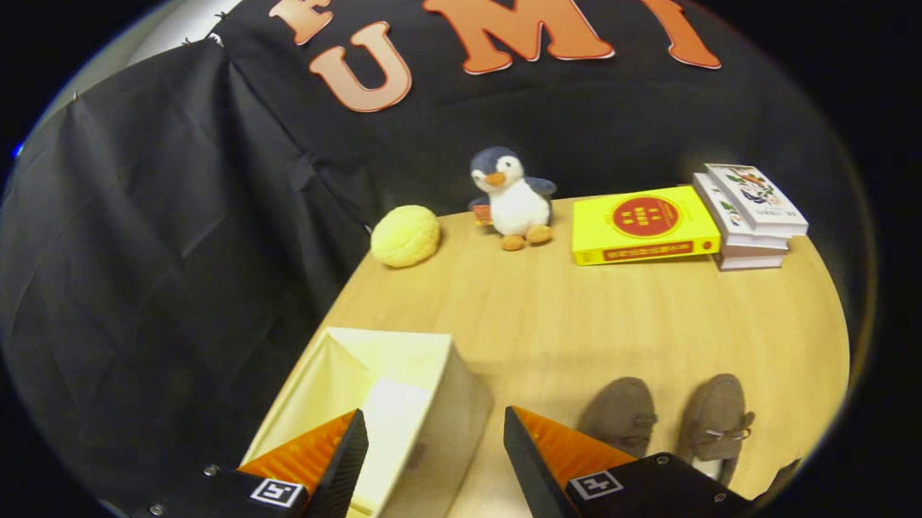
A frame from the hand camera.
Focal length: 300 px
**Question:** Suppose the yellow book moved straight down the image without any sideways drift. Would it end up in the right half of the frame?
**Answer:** yes

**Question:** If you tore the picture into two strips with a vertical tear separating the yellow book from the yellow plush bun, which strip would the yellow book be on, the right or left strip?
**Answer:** right

